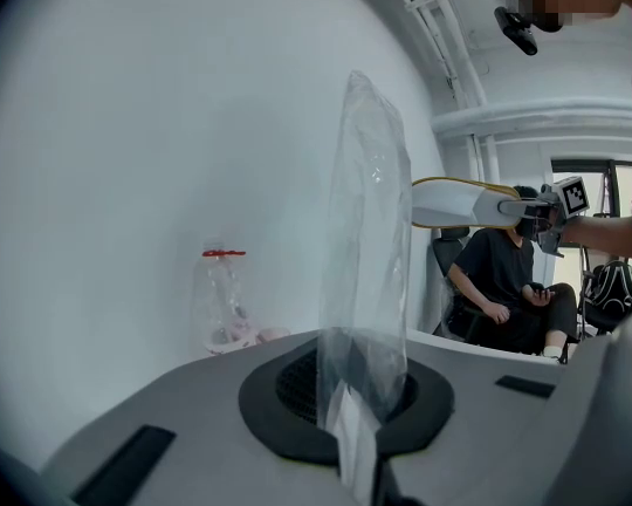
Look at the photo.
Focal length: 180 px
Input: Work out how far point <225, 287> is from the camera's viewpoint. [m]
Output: About 0.309 m from the camera.
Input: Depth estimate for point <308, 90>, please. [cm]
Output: Point <308, 90> sits about 38.9 cm away.
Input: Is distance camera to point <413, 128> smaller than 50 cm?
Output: no
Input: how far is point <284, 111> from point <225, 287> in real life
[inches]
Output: 16.3 in
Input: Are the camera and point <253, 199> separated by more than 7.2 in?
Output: yes
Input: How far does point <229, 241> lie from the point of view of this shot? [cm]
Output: Looks like 31.7 cm.
